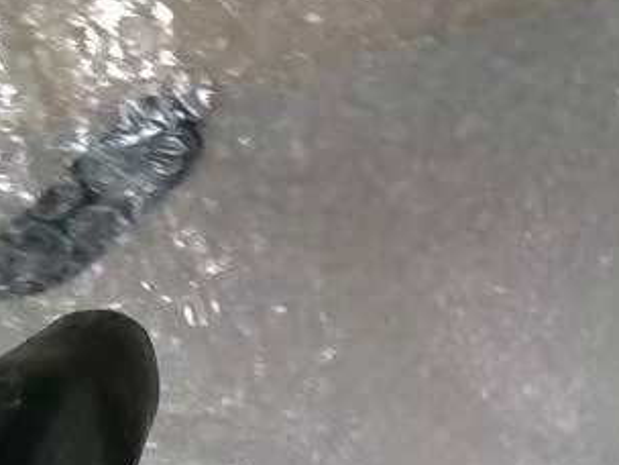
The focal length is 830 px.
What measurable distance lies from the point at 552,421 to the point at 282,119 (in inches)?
5.41

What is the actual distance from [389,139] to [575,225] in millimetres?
63

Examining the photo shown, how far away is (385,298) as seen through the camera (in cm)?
20.7

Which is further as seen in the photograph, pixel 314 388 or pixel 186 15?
pixel 314 388

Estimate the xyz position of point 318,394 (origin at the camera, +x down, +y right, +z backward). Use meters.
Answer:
(0.042, 0.003, -0.216)

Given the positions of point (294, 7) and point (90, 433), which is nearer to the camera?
point (90, 433)

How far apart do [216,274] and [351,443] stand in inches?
2.82

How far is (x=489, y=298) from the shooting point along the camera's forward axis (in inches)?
8.63

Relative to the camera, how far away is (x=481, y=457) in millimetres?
249

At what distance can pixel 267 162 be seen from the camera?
7.06 inches

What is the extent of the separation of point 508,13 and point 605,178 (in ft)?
0.186

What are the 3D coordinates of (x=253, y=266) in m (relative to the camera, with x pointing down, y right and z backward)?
(0.008, -0.012, -0.191)

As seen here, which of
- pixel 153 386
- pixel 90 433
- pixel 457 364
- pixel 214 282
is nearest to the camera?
pixel 90 433

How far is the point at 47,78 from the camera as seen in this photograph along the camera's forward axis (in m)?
0.159

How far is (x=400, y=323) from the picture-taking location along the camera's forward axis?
0.213 metres

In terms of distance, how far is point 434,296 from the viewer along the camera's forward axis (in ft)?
0.696

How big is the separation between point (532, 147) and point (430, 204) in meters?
0.028

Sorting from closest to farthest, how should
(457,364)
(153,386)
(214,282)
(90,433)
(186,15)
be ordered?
1. (90,433)
2. (153,386)
3. (186,15)
4. (214,282)
5. (457,364)

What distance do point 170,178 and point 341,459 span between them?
0.101 m

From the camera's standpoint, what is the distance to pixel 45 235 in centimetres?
17.3

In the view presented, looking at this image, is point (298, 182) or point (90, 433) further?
point (298, 182)

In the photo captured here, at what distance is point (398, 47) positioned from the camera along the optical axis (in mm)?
177

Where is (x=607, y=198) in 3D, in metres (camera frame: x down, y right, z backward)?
(-0.009, 0.078, -0.216)
